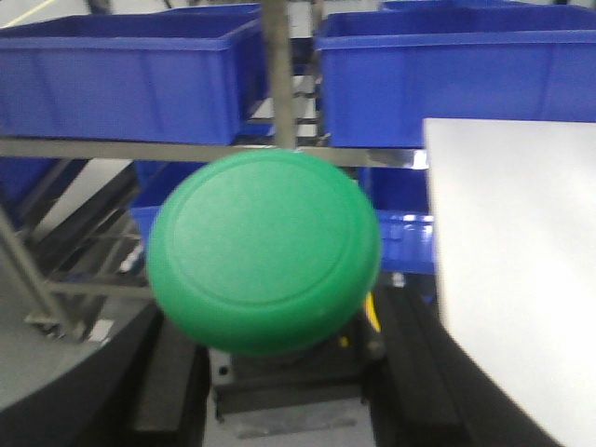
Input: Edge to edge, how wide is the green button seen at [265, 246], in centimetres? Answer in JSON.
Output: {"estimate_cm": 4.2}
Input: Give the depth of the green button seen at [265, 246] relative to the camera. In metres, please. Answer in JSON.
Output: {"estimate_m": 0.083}
